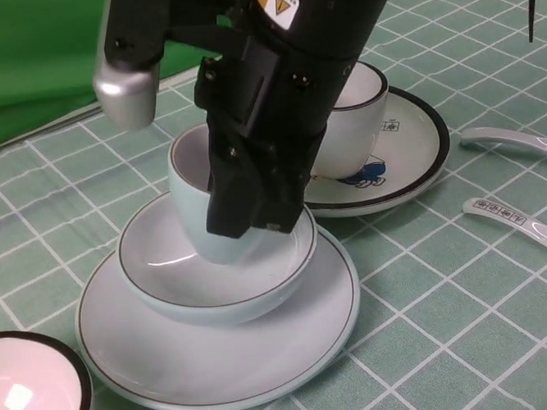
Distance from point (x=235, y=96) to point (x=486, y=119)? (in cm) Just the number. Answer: 36
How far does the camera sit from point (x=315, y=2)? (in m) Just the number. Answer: 0.33
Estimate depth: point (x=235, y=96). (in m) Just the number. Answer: 0.36
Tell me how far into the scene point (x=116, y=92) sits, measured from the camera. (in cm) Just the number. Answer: 32
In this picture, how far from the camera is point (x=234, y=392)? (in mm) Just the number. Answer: 432
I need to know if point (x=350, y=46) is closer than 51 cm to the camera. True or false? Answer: true
